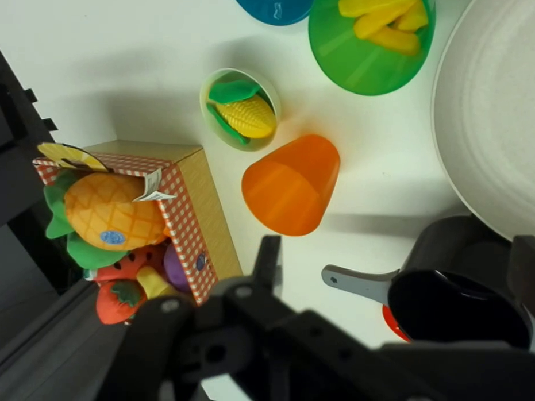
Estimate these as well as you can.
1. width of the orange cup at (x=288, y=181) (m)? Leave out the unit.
0.092
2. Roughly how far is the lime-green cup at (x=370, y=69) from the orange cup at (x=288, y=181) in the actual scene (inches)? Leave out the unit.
5.0
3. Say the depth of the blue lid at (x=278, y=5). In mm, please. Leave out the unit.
334
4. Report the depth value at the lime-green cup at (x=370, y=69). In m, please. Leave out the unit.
0.278
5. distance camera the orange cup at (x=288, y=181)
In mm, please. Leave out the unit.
365
